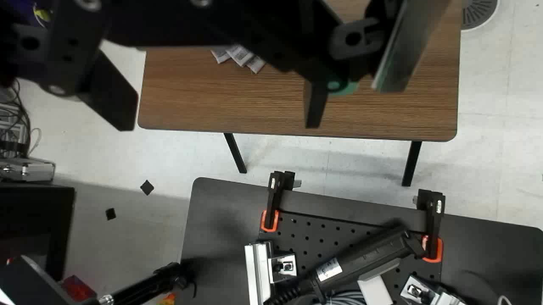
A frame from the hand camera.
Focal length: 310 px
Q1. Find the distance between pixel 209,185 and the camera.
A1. About 63 cm

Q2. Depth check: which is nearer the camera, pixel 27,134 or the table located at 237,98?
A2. The table located at 237,98

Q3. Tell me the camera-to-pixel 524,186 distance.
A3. About 114 cm

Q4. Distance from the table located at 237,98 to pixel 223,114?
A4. About 4 cm

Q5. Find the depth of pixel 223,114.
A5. About 64 cm

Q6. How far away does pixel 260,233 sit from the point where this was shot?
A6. About 59 cm

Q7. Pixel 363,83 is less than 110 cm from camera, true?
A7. Yes

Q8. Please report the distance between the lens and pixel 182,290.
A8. About 61 cm

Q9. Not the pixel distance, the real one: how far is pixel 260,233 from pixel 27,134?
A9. About 185 cm

